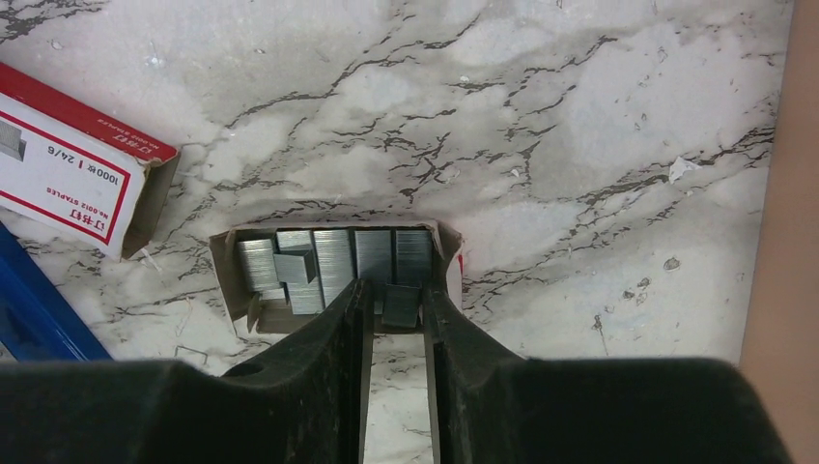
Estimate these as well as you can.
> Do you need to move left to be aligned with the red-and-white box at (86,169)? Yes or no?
yes
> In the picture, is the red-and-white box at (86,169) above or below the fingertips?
above
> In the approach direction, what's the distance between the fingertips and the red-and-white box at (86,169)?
~0.5in
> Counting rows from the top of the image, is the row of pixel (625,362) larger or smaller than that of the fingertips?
larger
